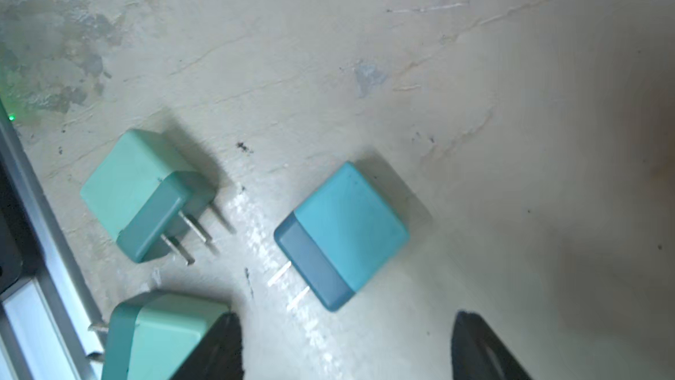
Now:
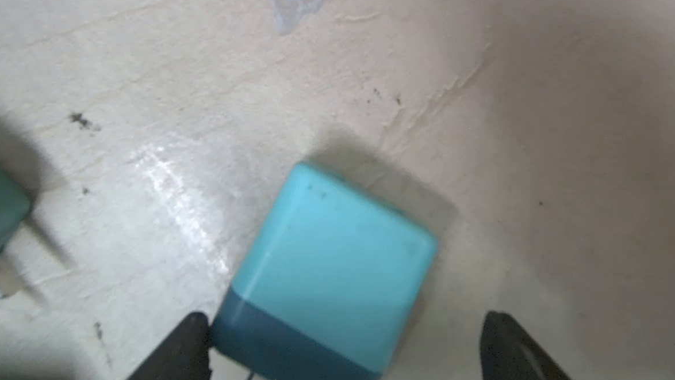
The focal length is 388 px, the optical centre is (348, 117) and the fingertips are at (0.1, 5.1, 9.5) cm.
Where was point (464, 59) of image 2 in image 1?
[475, 114]
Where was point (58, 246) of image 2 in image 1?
[226, 221]
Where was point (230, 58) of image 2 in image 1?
[329, 111]
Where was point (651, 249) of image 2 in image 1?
[611, 247]
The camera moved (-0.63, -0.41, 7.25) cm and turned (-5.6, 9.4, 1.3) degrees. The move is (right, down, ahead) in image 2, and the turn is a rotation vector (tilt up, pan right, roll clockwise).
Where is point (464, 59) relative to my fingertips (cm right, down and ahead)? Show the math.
Same point in image 1: (475, 114)
Lens distortion: small
Without the rotation = (475, 114) rotated by (5.6, -9.4, -1.3) degrees = (408, 75)
Shift in x = 408 - 464 = -56 px
Pixels from centre = 408 - 348 = 60 px
Depth = (focal length · move right - pixels from centre · move ahead) / shift = (388 · (-0.63) - 60 · 7.25) / (-56) = (-244.44 - 435) / (-56) = -679.44 / (-56) = 12.1 cm
Right of the camera = (x - centre x) · depth / focal length = (464 - 348) · 12.1 / 388 = 3.6 cm
Down from the camera = (y - centre y) · depth / focal length = (59 - 117) · 12.1 / 388 = -1.8 cm
From the fingertips = (right, down, depth) - fingertips = (3.6, -1.8, 12.1) - (0.1, 5.1, 9.5) = (3.5, -6.9, 2.6) cm
Between the fingers? no
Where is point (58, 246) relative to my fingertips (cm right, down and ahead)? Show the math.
Same point in image 1: (226, 221)
Lens distortion: small
Without the rotation = (226, 221) rotated by (5.6, -9.4, -1.3) degrees = (157, 190)
Shift in x = 157 - 58 = 99 px
Pixels from centre = 157 - 348 = -191 px
Depth = (focal length · move right - pixels from centre · move ahead) / shift = (388 · (-0.63) - (-191) · 7.25) / 99 = (-244.44 - (-1384.75)) / 99 = 1140.31 / 99 = 11.5 cm
Right of the camera ≈ -8.6 cm
Down from the camera ≈ 3.6 cm
From the fingertips = (right, down, depth) - fingertips = (-8.6, 3.6, 11.5) - (0.1, 5.1, 9.5) = (-8.7, -1.5, 2.0) cm
Between the fingers? no
